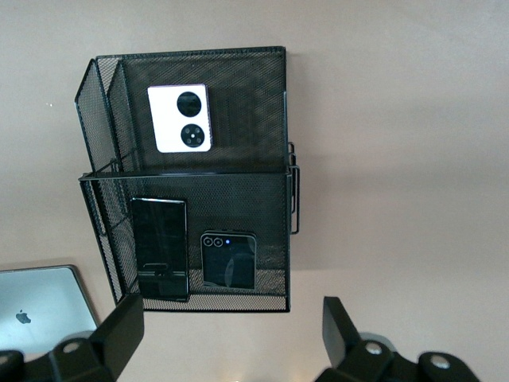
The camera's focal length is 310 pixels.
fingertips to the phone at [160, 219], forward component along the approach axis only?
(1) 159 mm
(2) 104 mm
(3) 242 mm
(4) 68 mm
(3) 242 mm
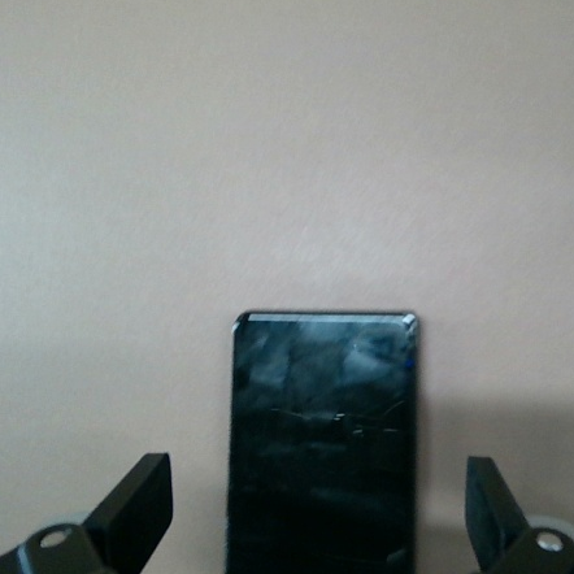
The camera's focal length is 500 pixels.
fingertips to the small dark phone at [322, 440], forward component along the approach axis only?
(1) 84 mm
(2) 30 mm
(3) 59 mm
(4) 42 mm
(2) 30 mm
